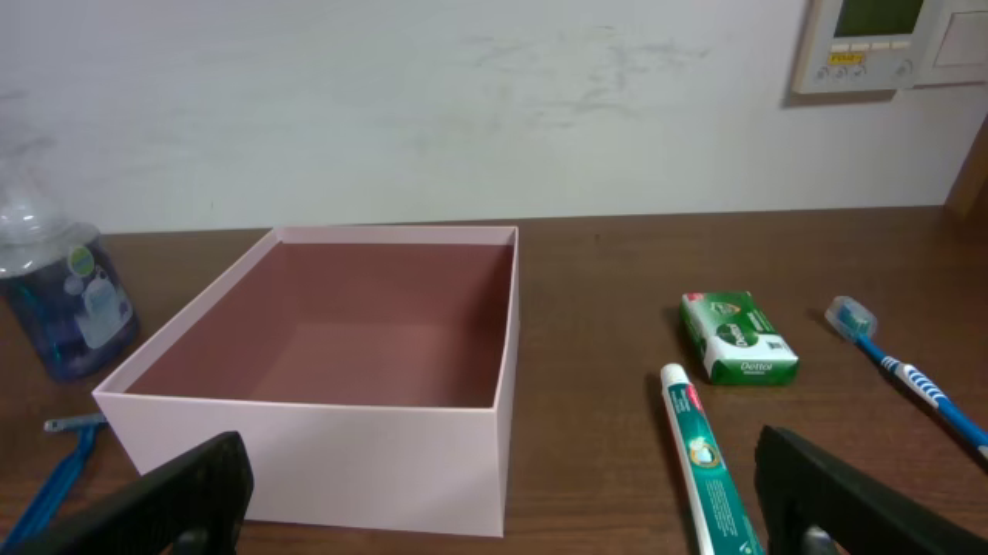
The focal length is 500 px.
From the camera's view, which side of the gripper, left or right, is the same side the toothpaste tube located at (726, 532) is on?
right
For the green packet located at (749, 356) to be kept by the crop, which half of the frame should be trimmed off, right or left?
left
